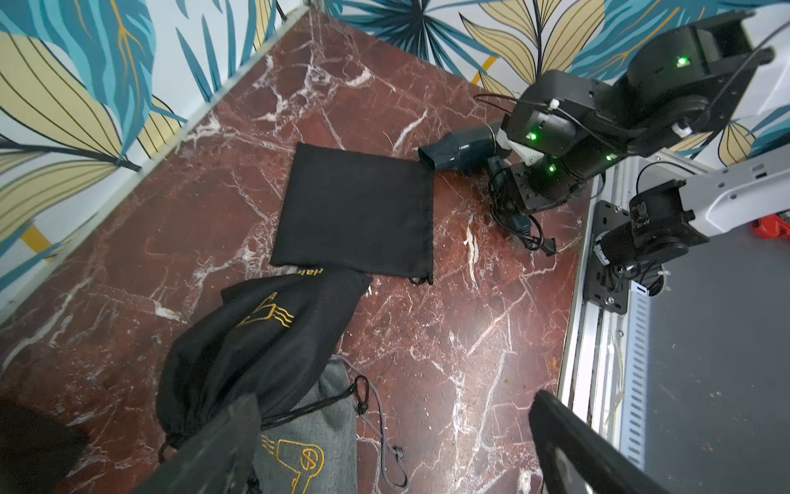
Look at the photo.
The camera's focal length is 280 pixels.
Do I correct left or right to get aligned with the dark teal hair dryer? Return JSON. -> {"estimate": "right"}
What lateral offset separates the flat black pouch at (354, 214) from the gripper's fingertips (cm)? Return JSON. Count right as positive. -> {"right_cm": -6.6}
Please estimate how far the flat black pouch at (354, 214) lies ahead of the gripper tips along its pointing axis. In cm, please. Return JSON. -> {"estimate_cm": 37.3}
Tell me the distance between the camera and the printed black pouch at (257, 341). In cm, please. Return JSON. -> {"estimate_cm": 25.2}
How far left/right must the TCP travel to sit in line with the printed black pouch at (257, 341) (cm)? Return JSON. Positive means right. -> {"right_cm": -12.5}
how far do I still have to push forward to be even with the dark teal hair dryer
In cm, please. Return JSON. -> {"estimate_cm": 42.8}
